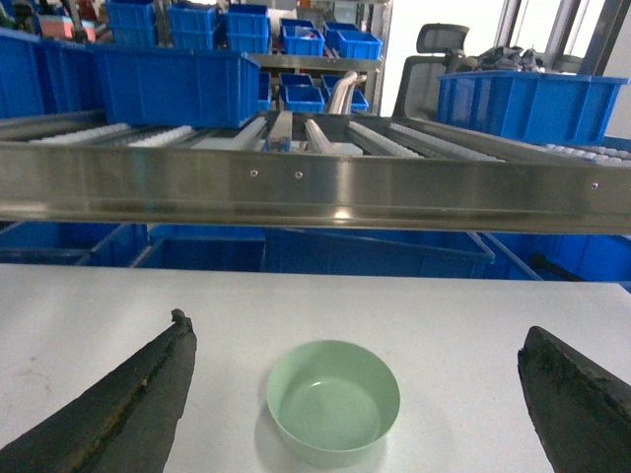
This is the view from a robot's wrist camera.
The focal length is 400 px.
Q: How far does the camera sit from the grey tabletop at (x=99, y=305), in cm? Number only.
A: 50.0
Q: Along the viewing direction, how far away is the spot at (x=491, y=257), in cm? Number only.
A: 81.6
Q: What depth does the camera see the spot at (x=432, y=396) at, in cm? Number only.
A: 40.9
